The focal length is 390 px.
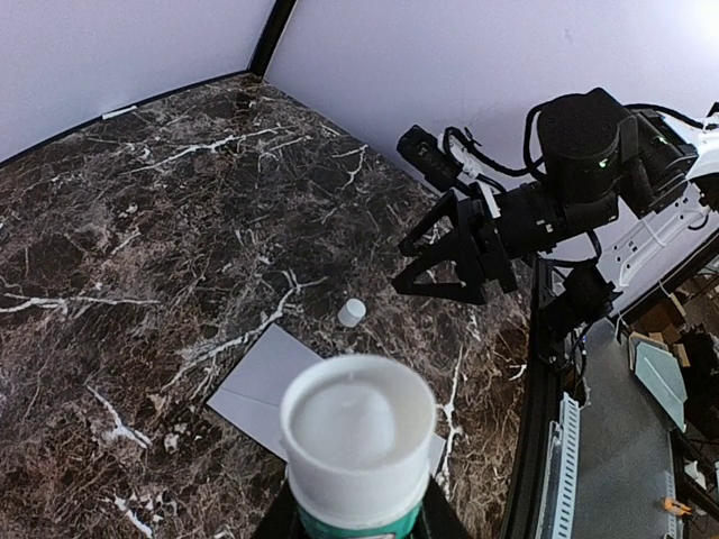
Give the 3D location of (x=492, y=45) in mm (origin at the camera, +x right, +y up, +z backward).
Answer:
(255, 404, -578)

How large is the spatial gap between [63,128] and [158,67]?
0.629 feet

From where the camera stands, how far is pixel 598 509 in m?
0.394

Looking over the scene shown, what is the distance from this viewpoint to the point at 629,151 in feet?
0.718

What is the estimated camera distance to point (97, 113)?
454 millimetres

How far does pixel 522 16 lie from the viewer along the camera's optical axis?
52.5 cm

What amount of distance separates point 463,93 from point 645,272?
0.546 meters

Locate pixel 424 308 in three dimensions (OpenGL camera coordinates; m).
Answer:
(0.096, -0.048, -0.494)

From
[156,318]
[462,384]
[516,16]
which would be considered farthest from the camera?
[516,16]

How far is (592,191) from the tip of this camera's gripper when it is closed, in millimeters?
245

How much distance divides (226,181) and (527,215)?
1.197 ft

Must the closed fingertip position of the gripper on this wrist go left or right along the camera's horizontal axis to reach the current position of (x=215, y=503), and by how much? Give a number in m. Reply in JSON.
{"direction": "left", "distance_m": 0.031}

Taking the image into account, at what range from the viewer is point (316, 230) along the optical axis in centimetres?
49.3

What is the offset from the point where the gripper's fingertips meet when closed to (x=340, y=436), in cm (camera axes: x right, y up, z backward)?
(-0.4, 3.1, 4.2)

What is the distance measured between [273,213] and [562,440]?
0.500 m

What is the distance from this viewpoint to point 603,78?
51.9cm

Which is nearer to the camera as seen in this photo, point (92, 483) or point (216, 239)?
point (92, 483)

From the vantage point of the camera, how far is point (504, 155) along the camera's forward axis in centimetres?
68.2

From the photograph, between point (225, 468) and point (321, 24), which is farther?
point (321, 24)

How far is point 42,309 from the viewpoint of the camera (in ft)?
0.875

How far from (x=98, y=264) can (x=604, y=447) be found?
730 mm

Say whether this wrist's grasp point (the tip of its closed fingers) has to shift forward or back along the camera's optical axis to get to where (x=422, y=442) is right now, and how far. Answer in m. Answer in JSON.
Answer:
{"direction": "back", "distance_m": 0.043}

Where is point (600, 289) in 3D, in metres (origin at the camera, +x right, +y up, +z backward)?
(0.372, -0.027, -0.492)

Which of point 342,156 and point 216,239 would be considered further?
point 342,156

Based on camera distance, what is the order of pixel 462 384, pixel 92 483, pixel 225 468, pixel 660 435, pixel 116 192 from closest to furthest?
pixel 92 483 < pixel 225 468 < pixel 116 192 < pixel 462 384 < pixel 660 435

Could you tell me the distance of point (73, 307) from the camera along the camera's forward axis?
284mm

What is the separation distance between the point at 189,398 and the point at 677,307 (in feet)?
12.834
